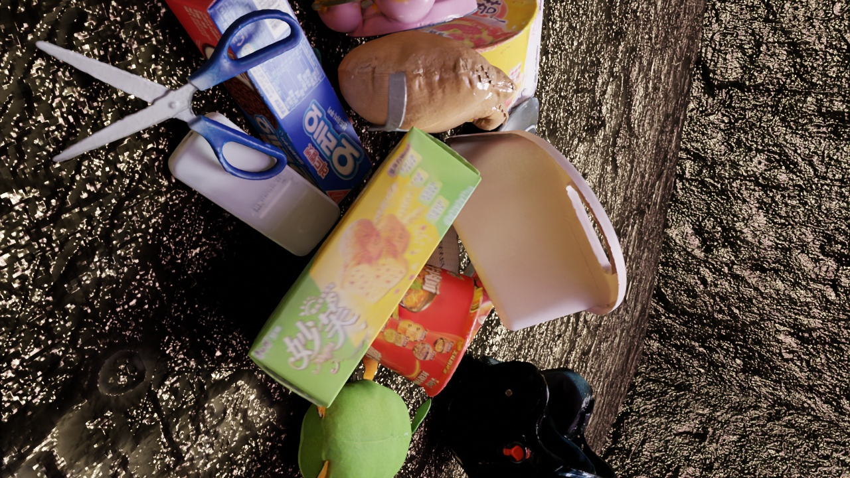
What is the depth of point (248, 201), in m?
0.457
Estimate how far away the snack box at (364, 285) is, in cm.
50.7
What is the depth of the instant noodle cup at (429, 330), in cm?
64.9
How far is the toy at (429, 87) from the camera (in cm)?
54.7
